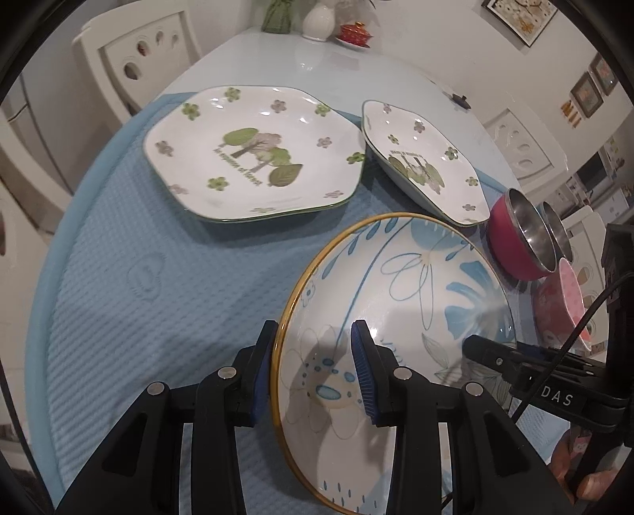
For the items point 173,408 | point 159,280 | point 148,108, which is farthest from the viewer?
point 148,108

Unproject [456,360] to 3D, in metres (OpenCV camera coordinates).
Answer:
(0.113, 0.077, 0.156)

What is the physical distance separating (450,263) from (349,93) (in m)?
0.309

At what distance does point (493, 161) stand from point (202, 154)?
0.553 m

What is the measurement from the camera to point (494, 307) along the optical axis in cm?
16.5

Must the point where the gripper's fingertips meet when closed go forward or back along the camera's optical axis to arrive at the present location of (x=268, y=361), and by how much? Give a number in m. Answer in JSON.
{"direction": "back", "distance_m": 0.037}

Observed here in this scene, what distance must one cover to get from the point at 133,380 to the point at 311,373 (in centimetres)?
10.9

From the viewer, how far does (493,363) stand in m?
0.127

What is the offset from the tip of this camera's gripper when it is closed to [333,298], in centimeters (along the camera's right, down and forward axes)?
(1.1, -1.5, 0.5)

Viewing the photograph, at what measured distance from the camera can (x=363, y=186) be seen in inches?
8.25

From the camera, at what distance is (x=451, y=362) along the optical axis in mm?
154

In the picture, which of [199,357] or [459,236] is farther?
[459,236]

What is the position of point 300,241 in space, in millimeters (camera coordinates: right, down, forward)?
(-9, -15, 169)

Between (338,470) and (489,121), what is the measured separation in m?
0.970

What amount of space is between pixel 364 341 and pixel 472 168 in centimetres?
29.8

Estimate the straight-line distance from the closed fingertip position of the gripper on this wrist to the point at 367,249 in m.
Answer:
0.056

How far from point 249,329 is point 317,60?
0.513m

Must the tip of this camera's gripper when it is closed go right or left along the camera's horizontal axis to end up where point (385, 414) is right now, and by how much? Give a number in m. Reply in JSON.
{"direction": "right", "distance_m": 0.023}

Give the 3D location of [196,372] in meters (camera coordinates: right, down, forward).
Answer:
(-0.068, 0.063, 0.117)

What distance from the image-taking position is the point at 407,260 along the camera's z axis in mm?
161

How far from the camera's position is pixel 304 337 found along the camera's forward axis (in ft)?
0.395

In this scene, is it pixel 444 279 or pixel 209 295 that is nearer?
pixel 209 295

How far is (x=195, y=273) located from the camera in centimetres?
14.0

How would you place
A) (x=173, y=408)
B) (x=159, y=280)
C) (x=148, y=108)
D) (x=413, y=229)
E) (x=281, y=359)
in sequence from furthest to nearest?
(x=148, y=108) > (x=413, y=229) > (x=159, y=280) > (x=281, y=359) > (x=173, y=408)

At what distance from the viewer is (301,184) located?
0.190 m

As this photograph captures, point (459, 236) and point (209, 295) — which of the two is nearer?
point (209, 295)

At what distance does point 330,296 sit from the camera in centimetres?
13.4
